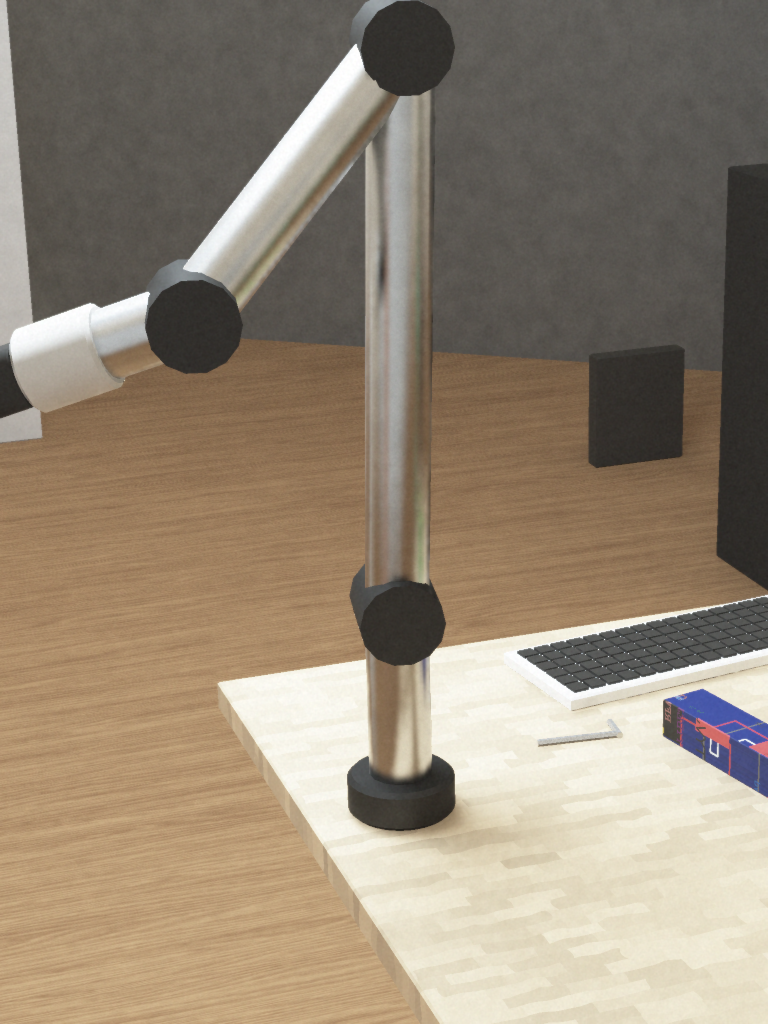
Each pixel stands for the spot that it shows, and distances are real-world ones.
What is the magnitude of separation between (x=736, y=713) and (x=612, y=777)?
13.0cm

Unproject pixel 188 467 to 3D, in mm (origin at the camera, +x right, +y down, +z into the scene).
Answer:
(-471, -107, 4880)

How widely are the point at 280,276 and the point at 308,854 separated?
3.178 metres

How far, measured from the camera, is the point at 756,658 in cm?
200.0

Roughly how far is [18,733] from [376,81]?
2.179 meters

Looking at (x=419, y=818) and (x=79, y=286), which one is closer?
(x=419, y=818)

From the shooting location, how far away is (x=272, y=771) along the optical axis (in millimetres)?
1827

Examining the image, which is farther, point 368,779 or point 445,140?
point 445,140

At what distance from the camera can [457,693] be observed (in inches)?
77.34

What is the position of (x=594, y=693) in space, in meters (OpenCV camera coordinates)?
(0.200, 0.172, 1.924)

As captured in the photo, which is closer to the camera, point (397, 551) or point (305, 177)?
point (305, 177)

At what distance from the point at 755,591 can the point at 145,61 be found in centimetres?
279.3

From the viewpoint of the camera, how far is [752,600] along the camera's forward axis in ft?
7.015

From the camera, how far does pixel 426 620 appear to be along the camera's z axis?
5.403 ft

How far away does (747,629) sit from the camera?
80.91 inches

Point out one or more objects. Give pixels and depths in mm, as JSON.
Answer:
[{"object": "hex key", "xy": [583, 737], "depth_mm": 1853}]

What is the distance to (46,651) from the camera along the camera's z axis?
150.13 inches

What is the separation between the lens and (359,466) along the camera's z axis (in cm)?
485.4
